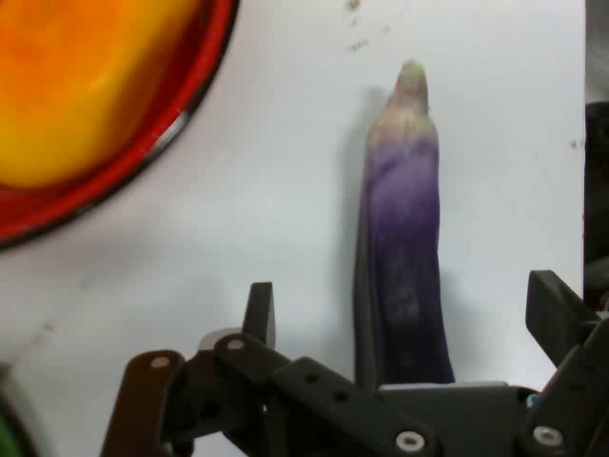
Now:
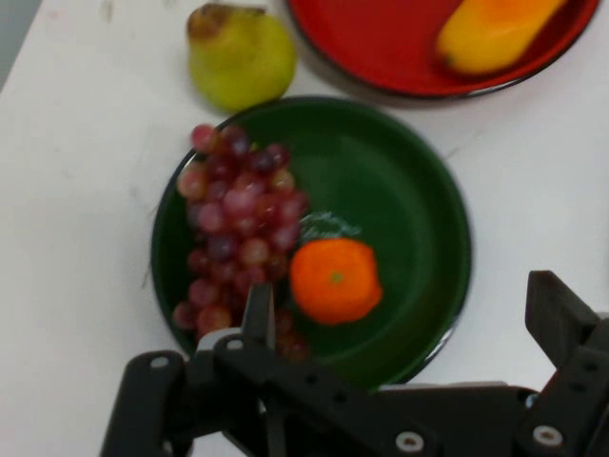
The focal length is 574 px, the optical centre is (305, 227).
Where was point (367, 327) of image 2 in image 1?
out of view
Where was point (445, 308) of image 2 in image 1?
out of view
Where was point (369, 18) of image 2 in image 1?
out of view
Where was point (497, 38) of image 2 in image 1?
[39, 135]
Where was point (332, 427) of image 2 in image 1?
on the gripper
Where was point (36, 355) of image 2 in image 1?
out of view
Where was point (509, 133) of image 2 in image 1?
[140, 277]
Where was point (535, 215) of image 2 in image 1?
hidden
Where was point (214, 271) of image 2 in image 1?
out of view
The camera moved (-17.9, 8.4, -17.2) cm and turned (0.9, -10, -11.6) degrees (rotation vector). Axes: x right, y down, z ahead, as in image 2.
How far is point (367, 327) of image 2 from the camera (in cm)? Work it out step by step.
In image 1: out of view, so can't triangulate
Estimated depth ≈ 39.8 cm
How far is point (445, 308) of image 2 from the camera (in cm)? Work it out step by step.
In image 1: out of view, so can't triangulate
Estimated depth ≈ 37.5 cm
